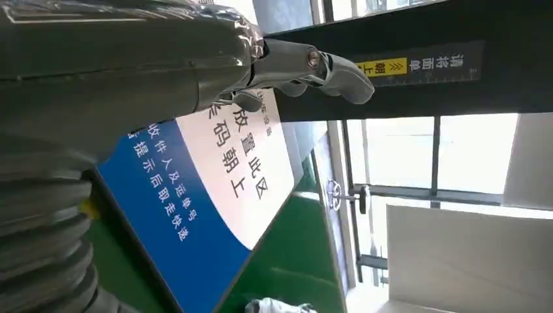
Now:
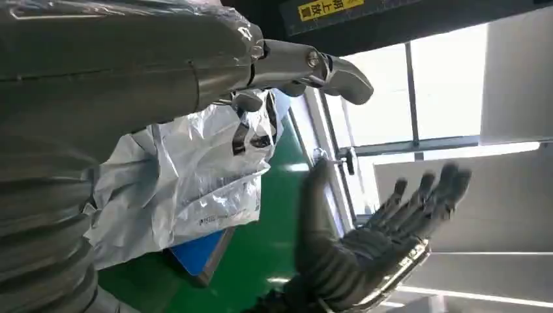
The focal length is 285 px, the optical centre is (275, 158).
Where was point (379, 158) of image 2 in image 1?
[394, 200]
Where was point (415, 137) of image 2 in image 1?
[433, 186]
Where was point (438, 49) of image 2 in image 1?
hidden
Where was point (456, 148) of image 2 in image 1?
[476, 204]
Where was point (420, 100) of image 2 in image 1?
[444, 149]
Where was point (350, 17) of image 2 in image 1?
[391, 83]
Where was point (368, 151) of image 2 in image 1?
[383, 192]
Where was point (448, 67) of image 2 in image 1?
[477, 121]
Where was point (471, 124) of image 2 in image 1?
[495, 184]
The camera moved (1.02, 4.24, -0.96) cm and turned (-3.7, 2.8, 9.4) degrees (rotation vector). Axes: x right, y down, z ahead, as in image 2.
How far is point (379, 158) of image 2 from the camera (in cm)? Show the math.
Same point in image 1: (394, 200)
Lens distortion: small
With the camera's turn undone = (394, 200) rotated by (3.7, -2.8, -9.4) degrees = (381, 162)
Disparity in y = 162 - 158 = 4 px, too small to triangulate
Depth: about 235.3 cm
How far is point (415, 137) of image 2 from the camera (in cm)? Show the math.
Same point in image 1: (433, 186)
Lens distortion: small
With the camera's turn undone = (433, 186) rotated by (3.7, -2.8, -9.4) degrees = (416, 143)
Disparity in y = 143 - 137 = 6 px, too small to triangulate
Depth: about 218.9 cm
